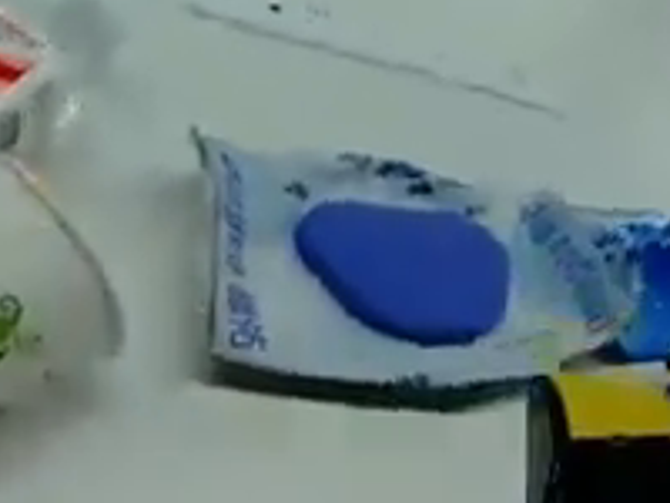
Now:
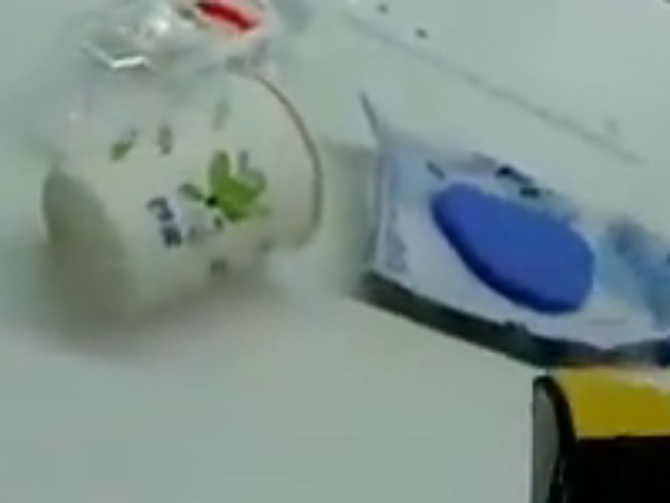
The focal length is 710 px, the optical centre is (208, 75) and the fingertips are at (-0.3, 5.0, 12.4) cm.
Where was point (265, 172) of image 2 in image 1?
[21, 294]
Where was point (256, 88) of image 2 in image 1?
[4, 183]
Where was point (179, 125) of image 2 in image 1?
out of view
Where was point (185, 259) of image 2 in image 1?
out of view
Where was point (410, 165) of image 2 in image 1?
[261, 195]
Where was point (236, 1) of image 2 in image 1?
[0, 47]
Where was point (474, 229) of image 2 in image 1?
[349, 259]
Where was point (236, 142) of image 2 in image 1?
out of view
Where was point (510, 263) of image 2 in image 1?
[400, 292]
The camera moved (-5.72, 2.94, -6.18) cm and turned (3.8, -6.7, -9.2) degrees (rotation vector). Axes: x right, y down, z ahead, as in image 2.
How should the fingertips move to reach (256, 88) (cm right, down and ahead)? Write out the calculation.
Same point in image 1: (4, 183)
Lens distortion: small
Corrected for the turn = (4, 183) rotated by (-3.8, 6.7, 9.2) degrees = (71, 201)
Parallax in x = 71 - 256 = -185 px
Pixels from centre = 71 - 208 = -137 px
Depth = (focal length * move right - pixels from centre * move ahead) / parallax = (710 * (-5.72) - (-137) * (-6.18)) / (-185) = (-4061.2 - 846.66) / (-185) = -4907.86 / (-185) = 26.5 cm
Right of the camera = (x - centre x) * depth / focal length = (256 - 208) * 26.5 / 710 = 1.8 cm
Down from the camera = (y - centre y) * depth / focal length = (88 - 75) * 26.5 / 710 = 0.5 cm
Offset = (right, down, depth) - fingertips = (1.8, 0.5, 26.5) - (-0.3, 5.0, 12.4) = (2.1, -4.5, 14.1) cm
Between the fingers? no
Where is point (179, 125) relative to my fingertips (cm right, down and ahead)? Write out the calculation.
Same point in image 1: out of view, so can't triangulate
Depth ≈ 23.9 cm
Right of the camera = (x - centre x) * depth / focal length = (179 - 208) * 23.9 / 710 = -1.0 cm
Down from the camera = (y - centre y) * depth / focal length = (125 - 75) * 23.9 / 710 = 1.7 cm
Offset = (right, down, depth) - fingertips = (-1.0, 1.7, 23.9) - (-0.3, 5.0, 12.4) = (-0.7, -3.3, 11.5) cm
Between the fingers? no
